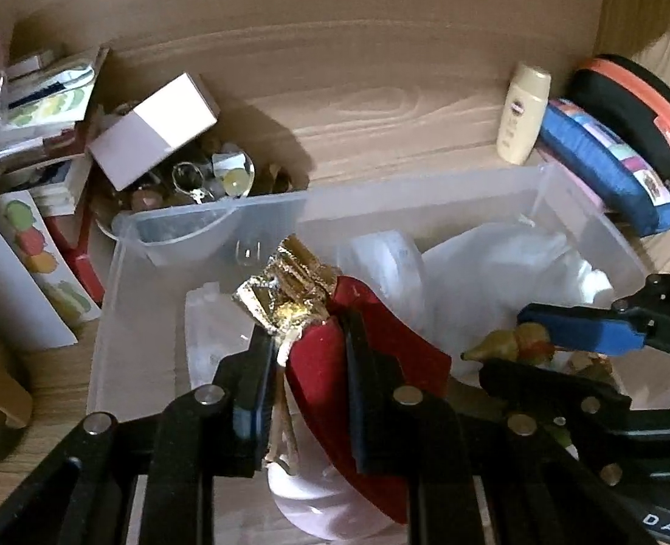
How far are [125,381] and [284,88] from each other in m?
0.226

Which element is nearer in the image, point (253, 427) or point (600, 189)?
point (253, 427)

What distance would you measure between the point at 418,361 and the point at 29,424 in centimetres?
21.9

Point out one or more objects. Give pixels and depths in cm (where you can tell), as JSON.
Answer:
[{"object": "clear bin", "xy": [581, 226]}, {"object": "red pouch", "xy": [320, 372], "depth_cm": 9.6}]

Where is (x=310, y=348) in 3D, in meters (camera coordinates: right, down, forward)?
(-0.006, 0.020, 0.099)

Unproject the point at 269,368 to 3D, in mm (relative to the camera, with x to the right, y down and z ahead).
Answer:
(-16, 25, 93)

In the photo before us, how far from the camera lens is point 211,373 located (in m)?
0.130

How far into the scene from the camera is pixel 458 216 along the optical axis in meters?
0.216

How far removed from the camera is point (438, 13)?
24.3cm

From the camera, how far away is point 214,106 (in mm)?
201

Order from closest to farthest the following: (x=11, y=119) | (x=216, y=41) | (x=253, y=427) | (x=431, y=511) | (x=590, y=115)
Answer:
(x=431, y=511) < (x=253, y=427) < (x=11, y=119) < (x=216, y=41) < (x=590, y=115)

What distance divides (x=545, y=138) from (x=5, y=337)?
47.7cm

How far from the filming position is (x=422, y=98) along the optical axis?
0.301 metres

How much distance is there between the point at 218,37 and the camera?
0.207 m

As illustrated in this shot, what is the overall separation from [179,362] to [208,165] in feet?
0.398

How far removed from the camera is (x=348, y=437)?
9.0 cm

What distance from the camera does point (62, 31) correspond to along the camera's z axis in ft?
0.512

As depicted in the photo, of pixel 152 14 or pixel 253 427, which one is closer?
pixel 253 427
